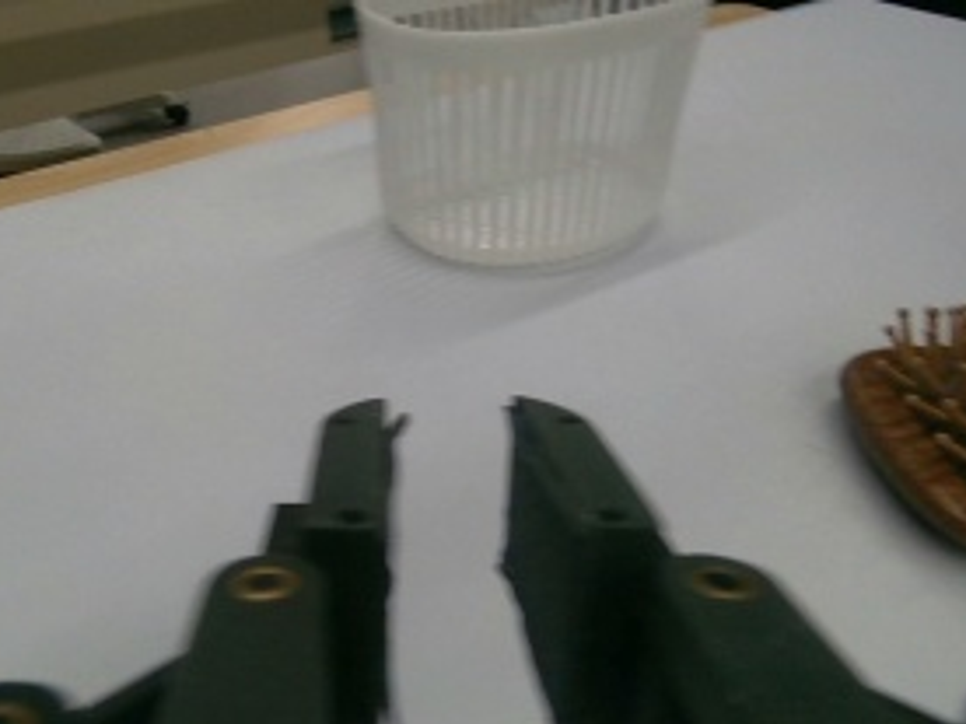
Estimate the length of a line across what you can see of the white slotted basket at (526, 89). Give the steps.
Actual span: about 11.5 cm
Opposite edges: (379, 132), (673, 132)
Span in pixels = 673 - 379 = 294 px
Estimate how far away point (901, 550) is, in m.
0.20
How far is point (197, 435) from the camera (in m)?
0.25
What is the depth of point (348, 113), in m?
0.50
